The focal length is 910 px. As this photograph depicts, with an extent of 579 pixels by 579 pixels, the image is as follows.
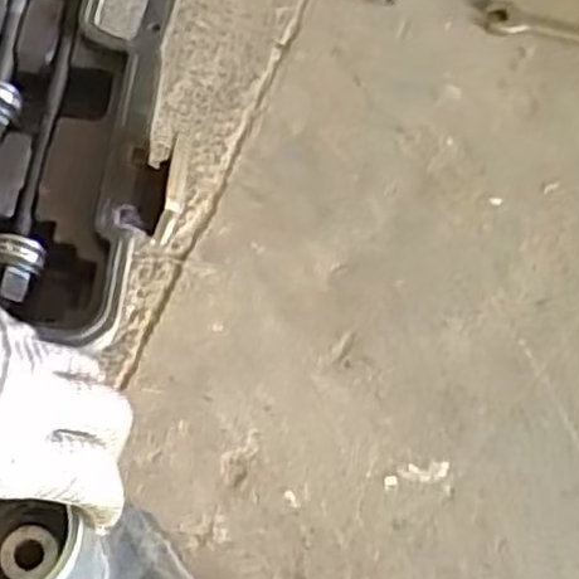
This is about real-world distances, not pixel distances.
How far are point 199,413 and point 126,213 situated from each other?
0.11 m

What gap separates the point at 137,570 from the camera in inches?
15.77

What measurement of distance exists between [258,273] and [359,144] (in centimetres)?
10.9

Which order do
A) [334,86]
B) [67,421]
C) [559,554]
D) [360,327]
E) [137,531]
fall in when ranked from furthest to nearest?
1. [334,86]
2. [360,327]
3. [559,554]
4. [137,531]
5. [67,421]

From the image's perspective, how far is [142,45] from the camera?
0.51m

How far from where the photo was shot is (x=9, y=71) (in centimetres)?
50.9

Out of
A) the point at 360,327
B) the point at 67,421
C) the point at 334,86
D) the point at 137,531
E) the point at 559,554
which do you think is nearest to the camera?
the point at 67,421

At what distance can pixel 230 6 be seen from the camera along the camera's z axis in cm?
60.0

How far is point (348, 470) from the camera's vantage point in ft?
1.51

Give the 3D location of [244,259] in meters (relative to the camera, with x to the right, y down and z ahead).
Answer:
(-0.026, -0.017, 0.512)

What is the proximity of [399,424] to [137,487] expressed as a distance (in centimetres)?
13.8

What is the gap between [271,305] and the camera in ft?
1.64

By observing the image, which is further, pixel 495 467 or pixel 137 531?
pixel 495 467

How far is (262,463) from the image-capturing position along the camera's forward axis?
1.490 ft

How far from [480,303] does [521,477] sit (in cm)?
9.8

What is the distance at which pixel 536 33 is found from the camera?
0.62m

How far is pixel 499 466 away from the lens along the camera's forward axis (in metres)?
0.47

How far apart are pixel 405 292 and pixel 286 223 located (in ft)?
0.26

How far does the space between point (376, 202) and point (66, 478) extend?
28.7cm

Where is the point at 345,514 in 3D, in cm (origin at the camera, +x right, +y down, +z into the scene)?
(2.7, 11.0, 44.7)

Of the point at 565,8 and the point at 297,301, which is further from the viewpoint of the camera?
the point at 565,8

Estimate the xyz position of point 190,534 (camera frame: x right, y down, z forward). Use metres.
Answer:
(-0.048, 0.118, 0.433)

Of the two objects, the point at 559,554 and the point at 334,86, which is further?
the point at 334,86
